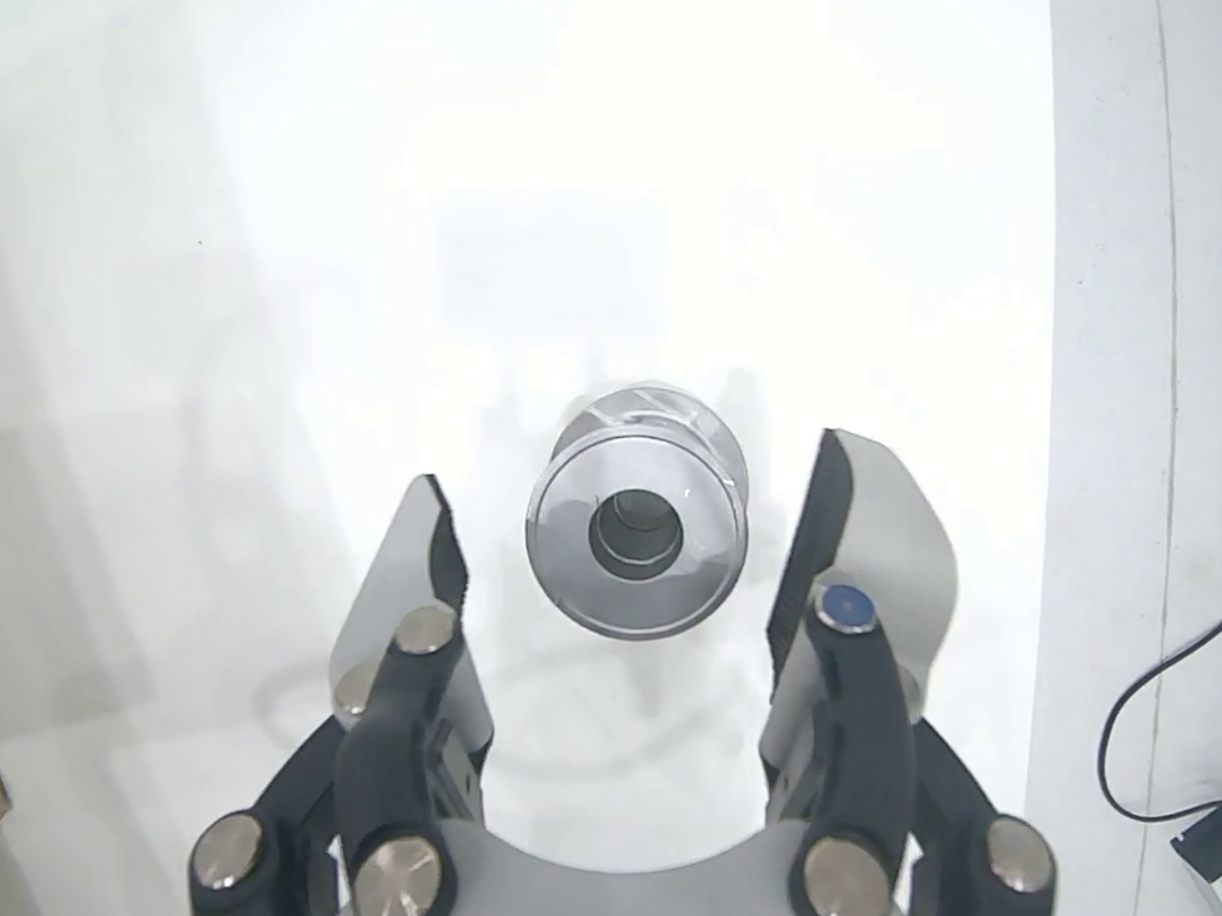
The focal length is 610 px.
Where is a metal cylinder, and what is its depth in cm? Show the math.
Pixel: (638, 503)
Opposite edges: (528, 512), (745, 512)
Size in the image = 745 - 528 = 217 px
Physical size: about 4.5 cm
Depth = focal length * physical size / size in the image = 610 * 4.5 / 217 = 12.6 cm
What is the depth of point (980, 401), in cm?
17.4
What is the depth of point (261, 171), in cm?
17.6
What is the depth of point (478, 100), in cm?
16.8
